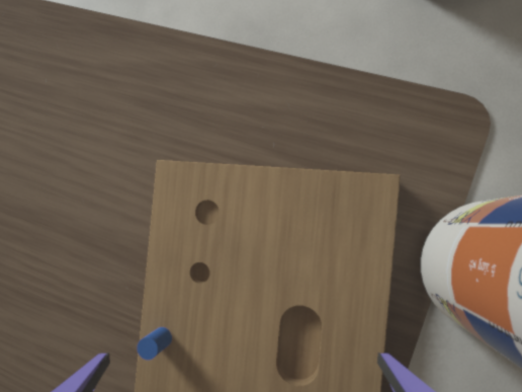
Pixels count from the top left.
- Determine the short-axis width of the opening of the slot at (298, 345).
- 2.2 centimeters
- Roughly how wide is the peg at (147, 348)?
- 1.1 centimeters
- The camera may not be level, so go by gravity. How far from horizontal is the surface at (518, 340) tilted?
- 90°
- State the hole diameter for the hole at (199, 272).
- 1.2 centimeters
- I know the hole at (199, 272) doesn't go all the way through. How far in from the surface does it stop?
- 0.6 centimeters
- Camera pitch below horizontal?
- 80°
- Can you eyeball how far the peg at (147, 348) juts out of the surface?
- 1.8 centimeters
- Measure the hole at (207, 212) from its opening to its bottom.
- 0.4 centimeters
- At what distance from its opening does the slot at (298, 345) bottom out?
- 0.7 centimeters
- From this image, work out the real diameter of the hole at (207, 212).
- 1.4 centimeters
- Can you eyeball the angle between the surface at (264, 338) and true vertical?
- 90°
